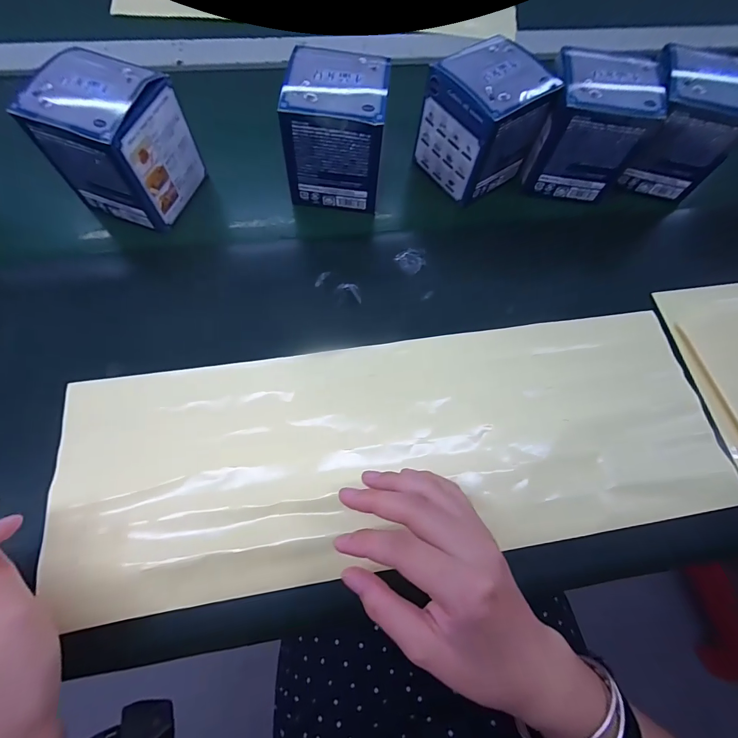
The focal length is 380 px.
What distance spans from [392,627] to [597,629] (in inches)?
52.02

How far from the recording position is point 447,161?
1.174ft

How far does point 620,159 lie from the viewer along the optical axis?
342mm

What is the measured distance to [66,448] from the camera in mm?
273

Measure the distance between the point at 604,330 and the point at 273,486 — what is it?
33.4 cm

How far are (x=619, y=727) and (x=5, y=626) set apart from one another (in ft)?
1.035

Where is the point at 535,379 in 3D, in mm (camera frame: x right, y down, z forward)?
(187, 12, 427)

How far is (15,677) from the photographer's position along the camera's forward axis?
0.175 meters

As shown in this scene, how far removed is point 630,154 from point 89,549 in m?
0.531

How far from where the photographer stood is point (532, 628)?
200mm

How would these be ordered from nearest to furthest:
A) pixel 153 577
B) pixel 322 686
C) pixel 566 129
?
pixel 153 577
pixel 566 129
pixel 322 686

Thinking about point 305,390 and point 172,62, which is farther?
point 172,62

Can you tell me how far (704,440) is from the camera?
298mm

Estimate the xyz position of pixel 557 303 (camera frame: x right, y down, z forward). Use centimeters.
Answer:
(24.4, -8.4, 49.3)

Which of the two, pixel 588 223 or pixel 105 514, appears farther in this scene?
pixel 588 223

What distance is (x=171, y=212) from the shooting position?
0.340 m

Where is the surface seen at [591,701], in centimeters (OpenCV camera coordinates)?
(12.0, 17.9, 20.5)

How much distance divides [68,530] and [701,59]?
0.622m

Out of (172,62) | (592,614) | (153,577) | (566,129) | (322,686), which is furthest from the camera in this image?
(592,614)

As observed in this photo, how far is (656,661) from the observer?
102.7 cm

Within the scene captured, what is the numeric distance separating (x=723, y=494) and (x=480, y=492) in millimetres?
194

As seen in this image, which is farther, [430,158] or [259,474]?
[430,158]

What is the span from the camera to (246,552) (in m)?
0.249
